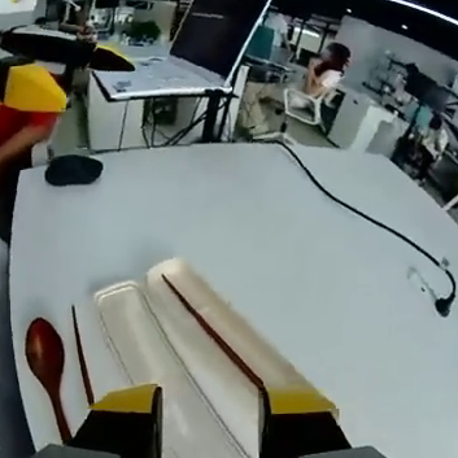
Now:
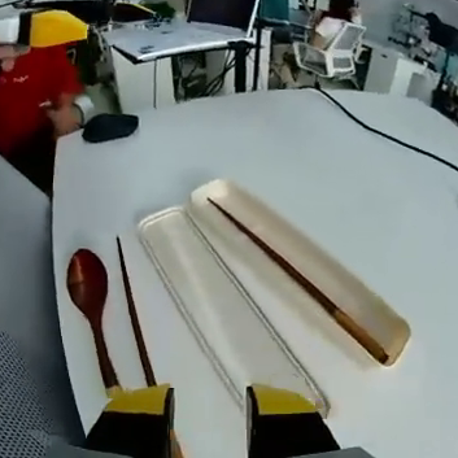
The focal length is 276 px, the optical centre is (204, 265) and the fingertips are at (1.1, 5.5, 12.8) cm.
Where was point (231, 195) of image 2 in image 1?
[184, 274]
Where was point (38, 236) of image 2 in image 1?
out of view
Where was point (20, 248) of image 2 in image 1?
out of view
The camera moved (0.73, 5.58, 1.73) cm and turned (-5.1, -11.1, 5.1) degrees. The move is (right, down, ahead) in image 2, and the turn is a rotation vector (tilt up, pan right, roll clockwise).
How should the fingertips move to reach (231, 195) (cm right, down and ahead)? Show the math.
Match in image 1: (184, 274)
Lens distortion: small
Without the rotation = (184, 274) rotated by (5.1, 11.1, -5.1) degrees = (237, 249)
Shift in y = 249 - 195 = 54 px
Pixels from centre = 249 - 265 = -16 px
Depth = (focal length × move down - pixels from centre × move ahead) / shift = (276 × 5.58 - (-16) × 1.73) / 54 = (1540.08 - (-27.68)) / 54 = 1567.76 / 54 = 29.0 cm
Right of the camera ≈ 2.9 cm
Down from the camera ≈ -7.6 cm
From the fingertips = (right, down, depth) - fingertips = (2.9, -7.6, 29.0) - (1.1, 5.5, 12.8) = (1.8, -13.1, 16.2) cm
Between the fingers? no
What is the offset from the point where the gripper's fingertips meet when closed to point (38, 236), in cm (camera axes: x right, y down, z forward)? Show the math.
Match in image 1: out of view, so can't triangulate
Depth ≈ 27.6 cm
Right of the camera ≈ -19.3 cm
Down from the camera ≈ -3.3 cm
From the fingertips = (right, down, depth) - fingertips = (-19.3, -3.3, 27.6) - (1.1, 5.5, 12.8) = (-20.4, -8.8, 14.8) cm
Between the fingers? no
